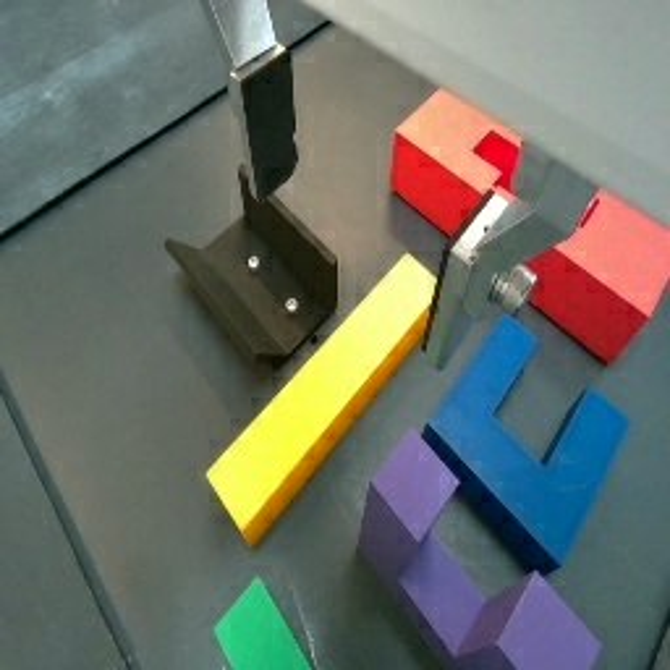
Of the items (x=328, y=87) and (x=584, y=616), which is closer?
(x=584, y=616)

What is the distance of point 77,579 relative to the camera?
0.252 metres

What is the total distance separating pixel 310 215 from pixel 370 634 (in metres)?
0.278

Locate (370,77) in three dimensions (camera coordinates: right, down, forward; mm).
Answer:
(53, -241, 506)

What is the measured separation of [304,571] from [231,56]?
0.751 ft

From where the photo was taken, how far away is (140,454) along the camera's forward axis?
0.300 meters

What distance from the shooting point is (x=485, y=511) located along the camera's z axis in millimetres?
273

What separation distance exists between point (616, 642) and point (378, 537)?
161mm

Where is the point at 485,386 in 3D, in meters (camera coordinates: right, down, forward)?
(0.112, 0.027, 0.289)

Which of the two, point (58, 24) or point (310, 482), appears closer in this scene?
point (310, 482)

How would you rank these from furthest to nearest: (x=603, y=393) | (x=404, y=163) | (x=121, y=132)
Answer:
(x=121, y=132), (x=404, y=163), (x=603, y=393)

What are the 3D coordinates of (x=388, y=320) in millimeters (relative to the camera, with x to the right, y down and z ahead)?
(45, -8, 304)

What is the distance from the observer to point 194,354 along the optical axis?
13.23 inches

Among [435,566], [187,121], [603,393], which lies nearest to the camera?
[435,566]

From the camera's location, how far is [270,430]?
268 millimetres

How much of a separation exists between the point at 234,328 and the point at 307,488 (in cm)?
10.2

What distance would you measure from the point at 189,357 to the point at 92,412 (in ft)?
0.257

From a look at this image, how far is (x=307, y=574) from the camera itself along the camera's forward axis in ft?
0.869

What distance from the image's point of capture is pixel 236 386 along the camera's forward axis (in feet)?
1.062

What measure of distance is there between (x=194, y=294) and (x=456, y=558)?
26.3 centimetres

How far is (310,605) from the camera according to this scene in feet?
0.843

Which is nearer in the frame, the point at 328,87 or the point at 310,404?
the point at 310,404

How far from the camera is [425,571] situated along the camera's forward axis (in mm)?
233
